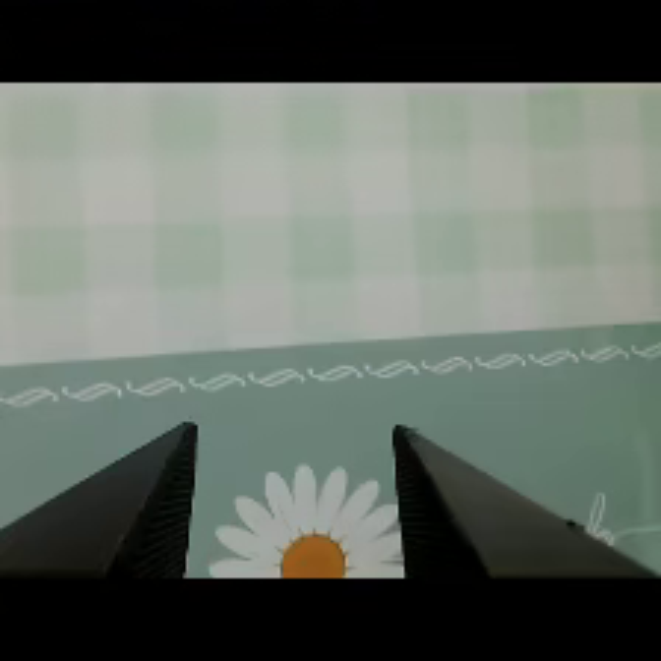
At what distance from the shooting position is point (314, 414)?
41.0cm

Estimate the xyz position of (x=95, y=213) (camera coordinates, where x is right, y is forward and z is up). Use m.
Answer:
(-0.119, 0.398, 0.072)

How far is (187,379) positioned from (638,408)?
0.28 m

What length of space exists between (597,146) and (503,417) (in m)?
0.18

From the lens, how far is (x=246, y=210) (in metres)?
0.41

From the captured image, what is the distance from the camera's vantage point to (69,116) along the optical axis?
399mm

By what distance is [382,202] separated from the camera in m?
0.42

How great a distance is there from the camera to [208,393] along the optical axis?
0.40 meters

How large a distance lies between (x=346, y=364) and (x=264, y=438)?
6.4 cm

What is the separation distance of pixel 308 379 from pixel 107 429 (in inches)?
4.55

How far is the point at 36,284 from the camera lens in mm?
391

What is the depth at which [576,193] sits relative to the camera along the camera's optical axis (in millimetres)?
443

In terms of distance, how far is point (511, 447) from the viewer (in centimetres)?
42.8

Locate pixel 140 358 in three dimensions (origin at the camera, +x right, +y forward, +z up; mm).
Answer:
(-94, 397, -9)

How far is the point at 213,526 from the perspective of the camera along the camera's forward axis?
39.7 centimetres

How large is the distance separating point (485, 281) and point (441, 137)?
0.303 feet

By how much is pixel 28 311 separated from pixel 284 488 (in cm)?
17.3

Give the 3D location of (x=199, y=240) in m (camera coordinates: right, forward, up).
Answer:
(-0.062, 0.405, 0.058)
